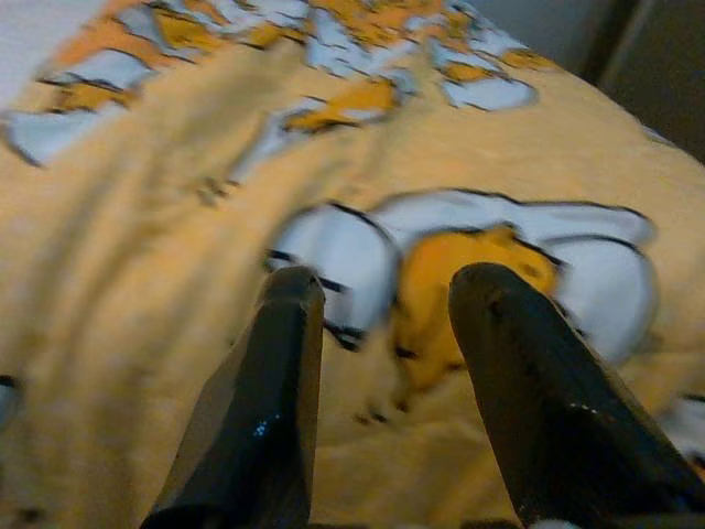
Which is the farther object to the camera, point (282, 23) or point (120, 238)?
point (282, 23)

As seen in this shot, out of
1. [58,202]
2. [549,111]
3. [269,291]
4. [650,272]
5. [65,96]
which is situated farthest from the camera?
[549,111]

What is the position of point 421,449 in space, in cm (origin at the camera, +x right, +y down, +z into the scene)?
(5.6, 15.0, 35.8)

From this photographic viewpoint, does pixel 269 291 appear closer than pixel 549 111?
Yes

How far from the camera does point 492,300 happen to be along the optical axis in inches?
3.22

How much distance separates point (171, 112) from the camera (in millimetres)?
388

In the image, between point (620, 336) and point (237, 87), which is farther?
point (237, 87)

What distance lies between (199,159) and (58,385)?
18.7 centimetres

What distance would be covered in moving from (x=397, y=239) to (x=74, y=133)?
283mm

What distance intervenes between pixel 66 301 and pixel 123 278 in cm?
3.6

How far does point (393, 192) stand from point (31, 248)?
0.847ft

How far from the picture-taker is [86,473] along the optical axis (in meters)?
0.294

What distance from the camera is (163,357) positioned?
27.2 cm

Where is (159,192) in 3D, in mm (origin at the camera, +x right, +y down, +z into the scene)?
(-142, -51, 332)

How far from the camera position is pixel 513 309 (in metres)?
0.077

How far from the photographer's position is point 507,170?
17.47 inches

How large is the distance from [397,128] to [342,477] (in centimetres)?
32.3

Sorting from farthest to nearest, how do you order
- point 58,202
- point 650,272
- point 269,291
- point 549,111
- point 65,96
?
point 549,111 → point 65,96 → point 650,272 → point 58,202 → point 269,291

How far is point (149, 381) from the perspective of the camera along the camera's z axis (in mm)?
271

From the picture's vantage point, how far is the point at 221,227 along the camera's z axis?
0.309 m

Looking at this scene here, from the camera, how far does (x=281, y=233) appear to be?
32.0cm

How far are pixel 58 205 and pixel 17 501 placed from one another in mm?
198

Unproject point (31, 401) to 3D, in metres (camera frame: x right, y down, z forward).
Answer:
(-0.198, 0.087, 0.278)
